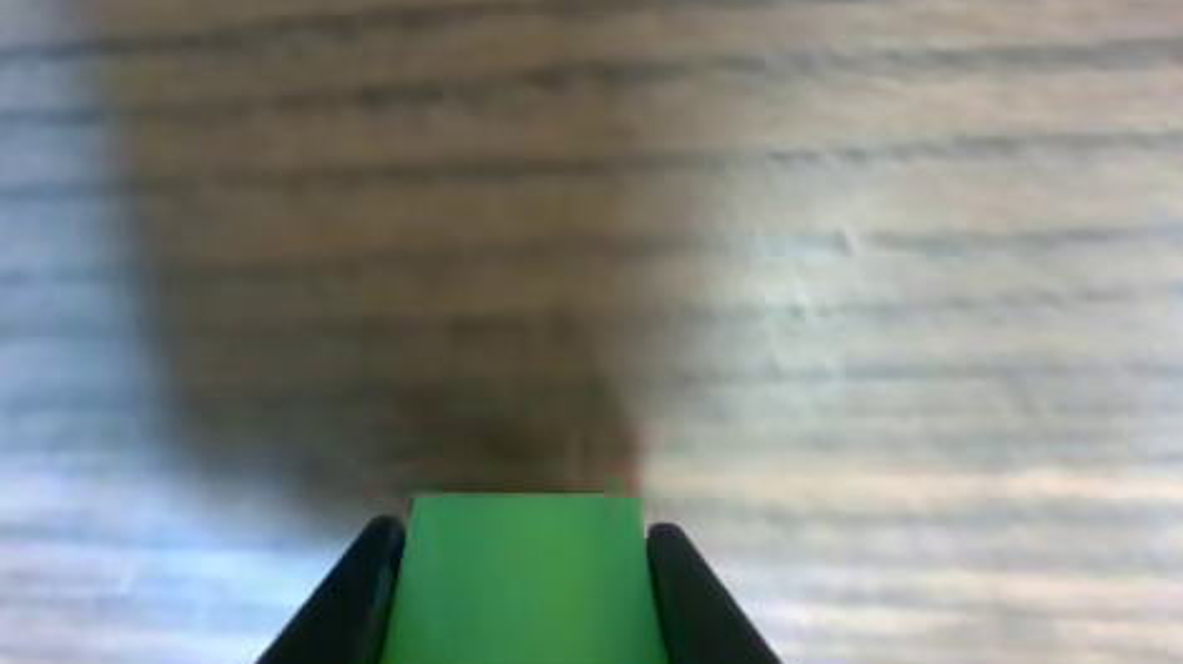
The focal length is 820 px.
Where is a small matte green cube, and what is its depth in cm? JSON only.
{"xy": [527, 662], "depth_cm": 7.0}
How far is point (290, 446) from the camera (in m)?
0.100
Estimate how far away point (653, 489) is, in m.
0.104
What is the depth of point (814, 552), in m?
0.109
